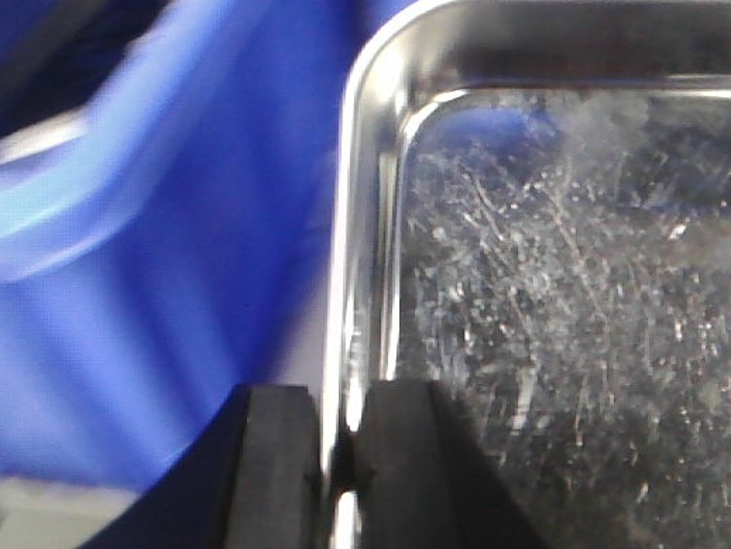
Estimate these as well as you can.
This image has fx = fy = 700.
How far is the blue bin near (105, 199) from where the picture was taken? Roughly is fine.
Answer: About 16 cm
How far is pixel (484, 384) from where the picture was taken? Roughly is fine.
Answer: About 16 cm
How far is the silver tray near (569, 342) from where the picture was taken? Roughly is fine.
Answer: About 17 cm
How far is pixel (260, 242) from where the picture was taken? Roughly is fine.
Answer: About 32 cm
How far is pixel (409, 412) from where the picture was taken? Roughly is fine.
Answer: About 10 cm
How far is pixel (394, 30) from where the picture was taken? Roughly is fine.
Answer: About 18 cm
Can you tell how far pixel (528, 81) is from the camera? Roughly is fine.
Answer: About 19 cm
